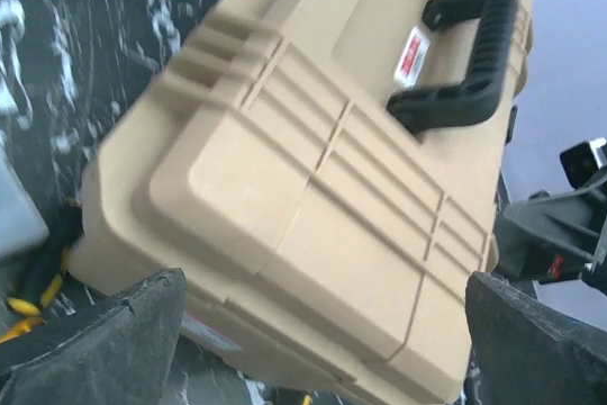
[INFO] the toolbox @ [291, 176] left or right of hand: left
[INFO] end effector to the toolbox @ [291, 176] axial (mm): 82
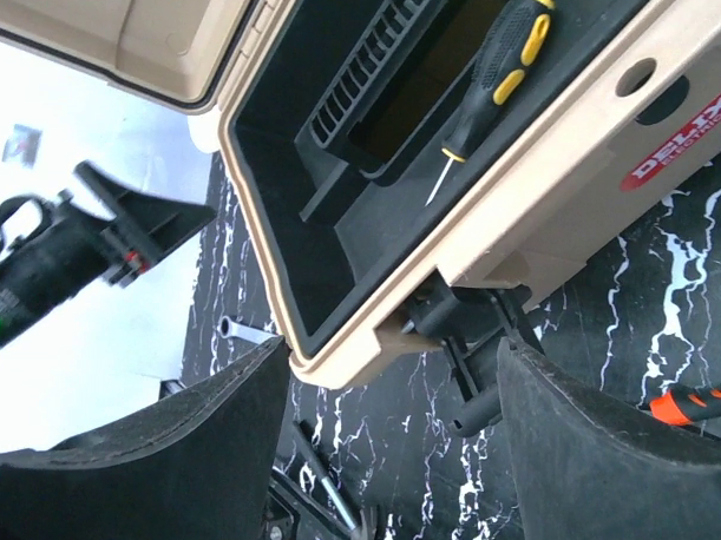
[INFO] the yellow-and-black screwdriver left or right of hand: right
[INFO] end effector to the black inner tray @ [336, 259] axial (mm): 145
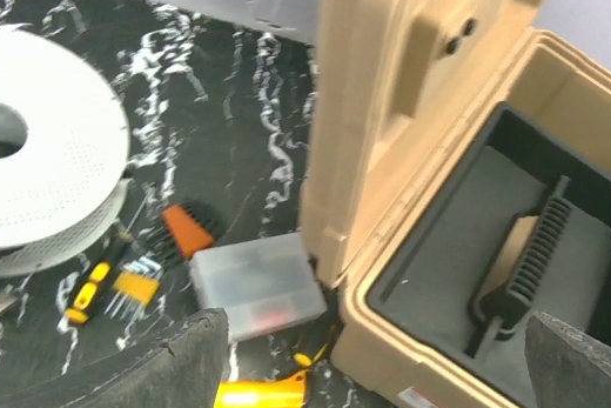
[INFO] the toolbox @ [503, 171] left or right of hand: right
[INFO] end effector to the toolbox axial (mm): 333
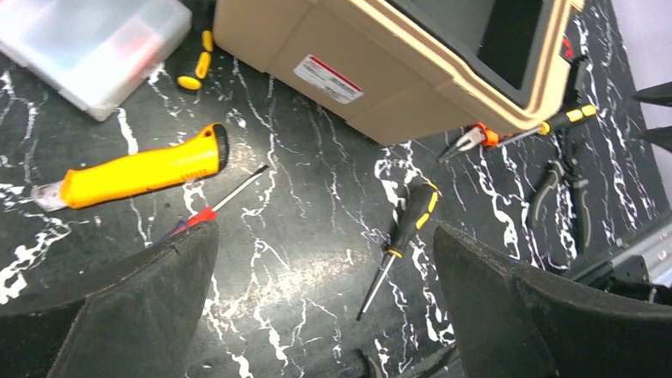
[INFO] the toolbox @ [420, 72] left or right of hand: right
[INFO] end effector to the toolbox @ [420, 72] axial (mm): 114
